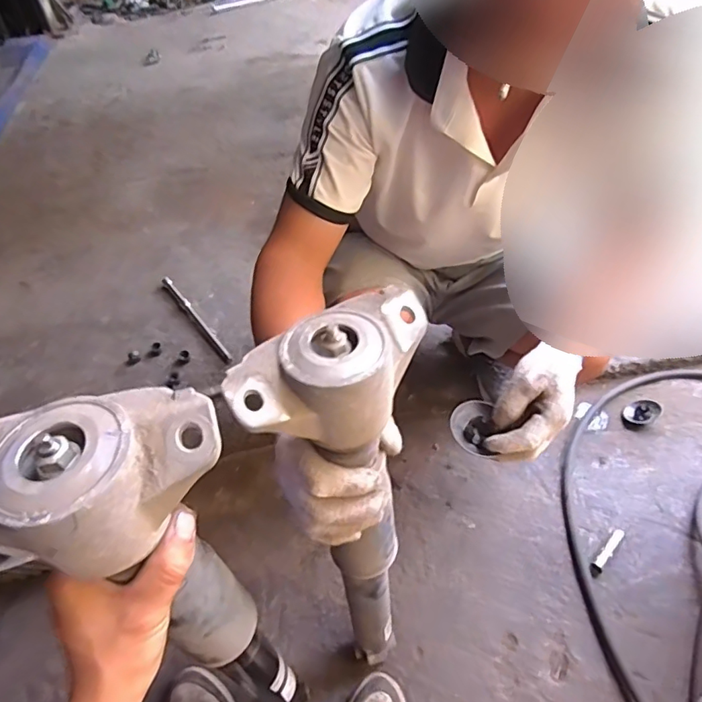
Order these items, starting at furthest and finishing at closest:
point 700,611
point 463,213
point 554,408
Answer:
point 700,611 → point 463,213 → point 554,408

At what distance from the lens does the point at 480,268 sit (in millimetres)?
889

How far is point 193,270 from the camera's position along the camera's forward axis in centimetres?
156.2

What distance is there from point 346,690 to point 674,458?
75.2 cm

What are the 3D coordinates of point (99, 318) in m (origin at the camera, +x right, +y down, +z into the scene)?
(-0.688, -0.089, 1.429)

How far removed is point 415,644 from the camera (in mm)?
798

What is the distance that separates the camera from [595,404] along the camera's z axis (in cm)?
114.2

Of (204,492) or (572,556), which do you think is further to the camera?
(204,492)

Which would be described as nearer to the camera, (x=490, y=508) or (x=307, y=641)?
(x=307, y=641)

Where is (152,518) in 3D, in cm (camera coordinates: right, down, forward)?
(-10.3, 8.7, 27.0)

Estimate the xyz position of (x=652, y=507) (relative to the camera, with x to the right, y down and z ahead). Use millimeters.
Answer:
(540, 280, 937)

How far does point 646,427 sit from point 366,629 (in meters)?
0.78

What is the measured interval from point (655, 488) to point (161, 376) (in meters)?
1.09

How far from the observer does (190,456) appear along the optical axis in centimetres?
26.5

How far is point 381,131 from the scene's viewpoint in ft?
1.93

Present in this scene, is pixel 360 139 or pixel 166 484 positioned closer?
pixel 166 484

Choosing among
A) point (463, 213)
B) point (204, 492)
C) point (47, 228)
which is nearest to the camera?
point (463, 213)

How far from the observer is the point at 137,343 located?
1.33 metres

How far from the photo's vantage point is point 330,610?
84.4 cm

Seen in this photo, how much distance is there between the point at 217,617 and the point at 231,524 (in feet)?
2.21

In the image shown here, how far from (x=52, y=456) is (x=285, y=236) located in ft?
1.47

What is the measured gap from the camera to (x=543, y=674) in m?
0.77

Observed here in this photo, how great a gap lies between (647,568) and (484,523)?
0.27 meters
